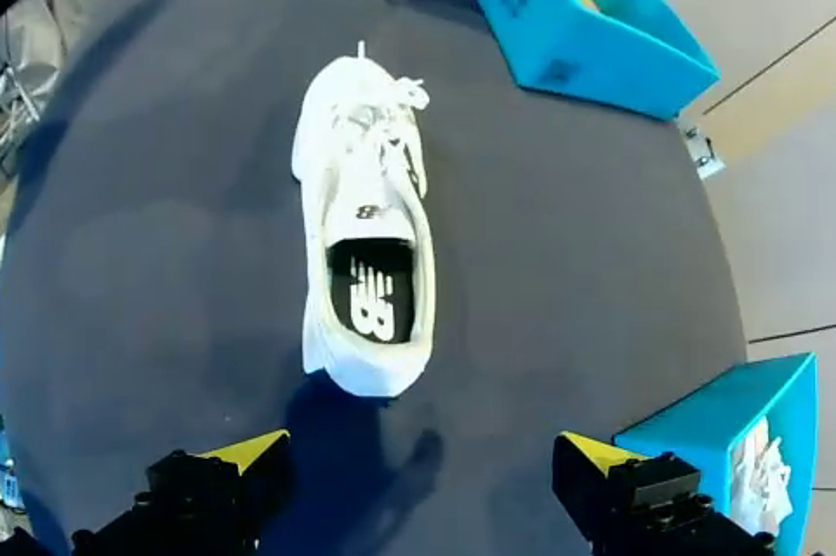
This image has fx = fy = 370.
What is the depth value of the box at (616, 47), in m? 0.295 meters
Jaw opening for the white shoe, in m? 0.071 meters
